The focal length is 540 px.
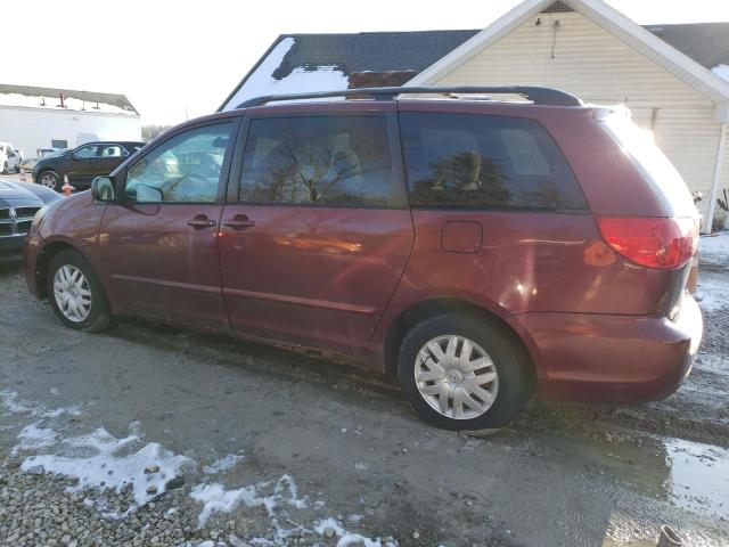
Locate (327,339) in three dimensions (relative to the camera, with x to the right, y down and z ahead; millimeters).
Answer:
(-227, 402, 3295)

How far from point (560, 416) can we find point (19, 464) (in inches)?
115

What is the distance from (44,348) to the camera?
4.07 m

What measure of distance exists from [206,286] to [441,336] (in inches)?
66.1

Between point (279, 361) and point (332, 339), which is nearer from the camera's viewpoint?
point (332, 339)

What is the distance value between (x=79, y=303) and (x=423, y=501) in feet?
10.9

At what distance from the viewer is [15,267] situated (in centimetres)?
669

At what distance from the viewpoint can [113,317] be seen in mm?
4430

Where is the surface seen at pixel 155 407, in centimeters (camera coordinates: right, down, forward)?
(-126, 80, 322)

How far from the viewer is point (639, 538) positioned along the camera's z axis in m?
2.24

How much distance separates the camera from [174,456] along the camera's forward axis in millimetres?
2701

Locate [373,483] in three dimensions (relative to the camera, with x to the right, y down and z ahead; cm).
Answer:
(4, 100, 256)

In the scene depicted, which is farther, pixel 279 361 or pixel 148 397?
pixel 279 361

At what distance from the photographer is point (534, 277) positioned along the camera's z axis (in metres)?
2.65

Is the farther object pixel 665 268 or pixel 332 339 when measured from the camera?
pixel 332 339

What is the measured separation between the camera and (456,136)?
2.92m

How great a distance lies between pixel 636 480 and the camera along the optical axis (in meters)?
2.65

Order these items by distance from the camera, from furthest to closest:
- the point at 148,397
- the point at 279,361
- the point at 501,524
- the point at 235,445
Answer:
the point at 279,361
the point at 148,397
the point at 235,445
the point at 501,524

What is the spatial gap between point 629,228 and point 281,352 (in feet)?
8.52

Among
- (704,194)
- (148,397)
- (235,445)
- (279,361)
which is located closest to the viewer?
(235,445)

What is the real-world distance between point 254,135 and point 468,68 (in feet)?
34.3

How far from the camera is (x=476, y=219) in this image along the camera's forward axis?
276cm

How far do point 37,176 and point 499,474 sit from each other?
19.0m
